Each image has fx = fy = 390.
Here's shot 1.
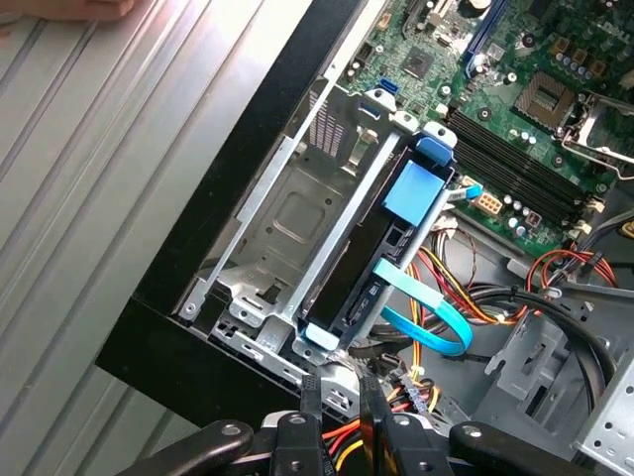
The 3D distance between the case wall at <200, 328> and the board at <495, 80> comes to 316 millimetres.
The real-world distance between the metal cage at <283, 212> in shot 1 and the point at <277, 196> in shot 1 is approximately 15 millimetres.
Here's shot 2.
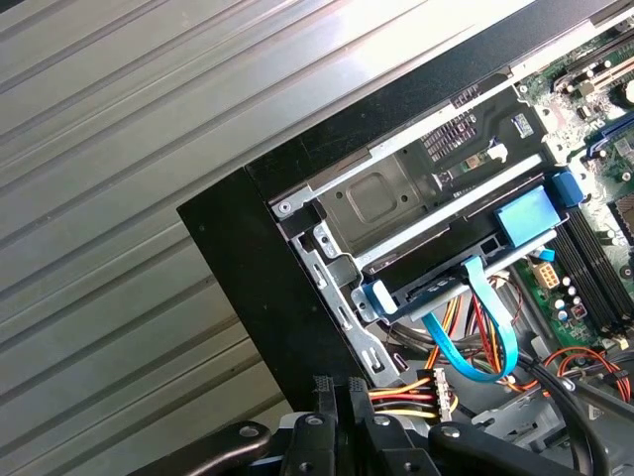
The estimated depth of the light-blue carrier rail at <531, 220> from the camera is 190 millimetres.
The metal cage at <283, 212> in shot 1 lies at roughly 345 millimetres from the camera.
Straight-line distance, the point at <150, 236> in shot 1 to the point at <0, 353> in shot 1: 169 millimetres.
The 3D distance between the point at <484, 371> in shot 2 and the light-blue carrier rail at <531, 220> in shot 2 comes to 185 millimetres.
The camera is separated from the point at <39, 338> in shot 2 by 344 millimetres.
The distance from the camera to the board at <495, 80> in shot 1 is 335 millimetres.
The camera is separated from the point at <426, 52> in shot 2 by 353 millimetres.
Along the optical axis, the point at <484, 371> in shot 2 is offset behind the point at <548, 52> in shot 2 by 146 millimetres.
